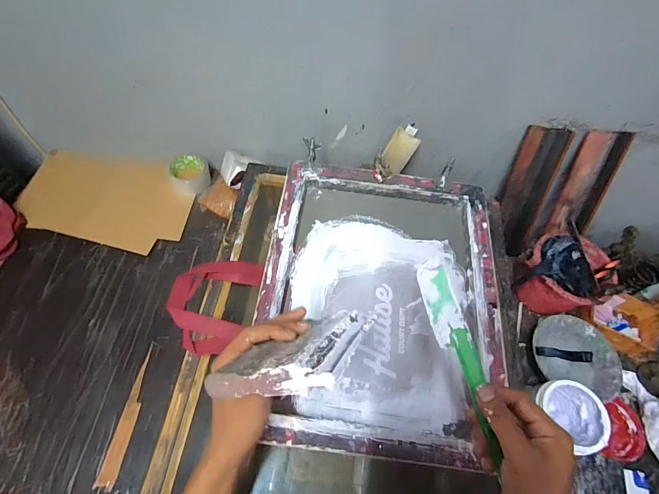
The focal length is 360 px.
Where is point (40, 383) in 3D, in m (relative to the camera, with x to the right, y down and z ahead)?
(-0.510, 0.242, 0.636)

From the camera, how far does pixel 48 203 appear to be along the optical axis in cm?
82.5

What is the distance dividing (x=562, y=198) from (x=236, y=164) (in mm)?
696

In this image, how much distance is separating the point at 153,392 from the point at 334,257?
406mm

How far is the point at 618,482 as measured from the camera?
0.61 meters

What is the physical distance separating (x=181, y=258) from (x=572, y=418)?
2.579 ft

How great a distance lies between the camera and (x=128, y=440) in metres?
0.61

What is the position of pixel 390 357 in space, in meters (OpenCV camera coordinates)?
(0.092, 0.166, 0.543)

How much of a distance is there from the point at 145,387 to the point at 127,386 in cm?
3.1

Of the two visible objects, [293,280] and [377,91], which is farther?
[377,91]

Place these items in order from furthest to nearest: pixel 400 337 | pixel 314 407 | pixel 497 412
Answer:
pixel 400 337 → pixel 314 407 → pixel 497 412

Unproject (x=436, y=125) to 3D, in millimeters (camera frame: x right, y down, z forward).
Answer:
(239, -271, 806)

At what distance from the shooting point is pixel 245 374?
0.29 meters

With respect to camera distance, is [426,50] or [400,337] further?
[426,50]

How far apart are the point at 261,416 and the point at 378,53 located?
729 millimetres

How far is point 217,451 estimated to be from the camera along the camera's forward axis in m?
0.34

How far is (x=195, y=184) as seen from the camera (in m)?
0.86

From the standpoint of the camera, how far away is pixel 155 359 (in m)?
0.67

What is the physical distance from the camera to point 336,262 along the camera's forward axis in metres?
0.61

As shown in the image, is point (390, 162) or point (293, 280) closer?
point (293, 280)

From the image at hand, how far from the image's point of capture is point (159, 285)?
0.74m

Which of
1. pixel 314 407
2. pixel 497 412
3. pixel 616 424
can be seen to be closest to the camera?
pixel 497 412

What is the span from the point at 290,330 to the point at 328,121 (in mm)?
568
